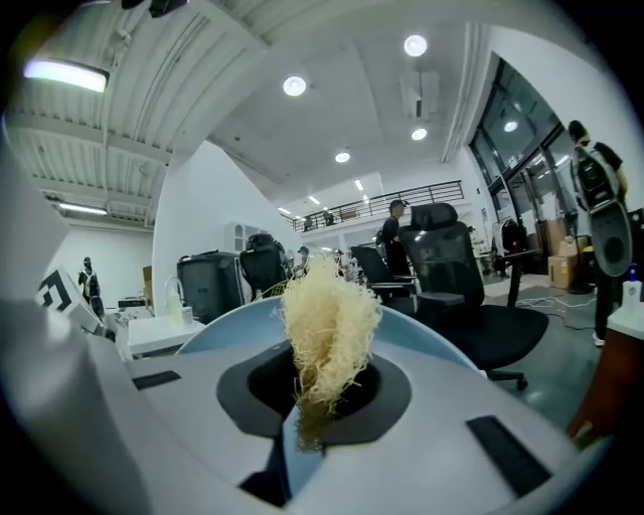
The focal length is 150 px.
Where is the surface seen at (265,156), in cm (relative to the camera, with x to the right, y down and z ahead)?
(-227.3, -402.4, 520.6)

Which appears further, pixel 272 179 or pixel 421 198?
pixel 272 179

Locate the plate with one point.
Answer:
[221, 332]

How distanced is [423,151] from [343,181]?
10.888ft

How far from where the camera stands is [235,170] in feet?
9.70

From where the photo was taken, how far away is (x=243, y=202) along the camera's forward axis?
309.9cm

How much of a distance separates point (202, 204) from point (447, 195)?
22.114 ft

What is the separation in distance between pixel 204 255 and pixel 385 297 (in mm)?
1637

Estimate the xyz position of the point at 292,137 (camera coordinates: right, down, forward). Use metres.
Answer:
(-1.054, -4.227, 4.491)

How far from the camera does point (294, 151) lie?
16.811 ft

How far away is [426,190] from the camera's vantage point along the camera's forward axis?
4.53 meters

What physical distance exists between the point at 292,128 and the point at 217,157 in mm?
2983

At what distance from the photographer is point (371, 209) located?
5623mm

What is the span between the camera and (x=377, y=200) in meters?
5.51

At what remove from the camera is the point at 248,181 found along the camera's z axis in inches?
129.60

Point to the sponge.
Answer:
(327, 327)

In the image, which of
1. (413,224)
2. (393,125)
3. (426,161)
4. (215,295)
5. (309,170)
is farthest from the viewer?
(309,170)

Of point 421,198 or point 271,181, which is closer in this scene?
point 421,198

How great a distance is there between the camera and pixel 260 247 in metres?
1.23
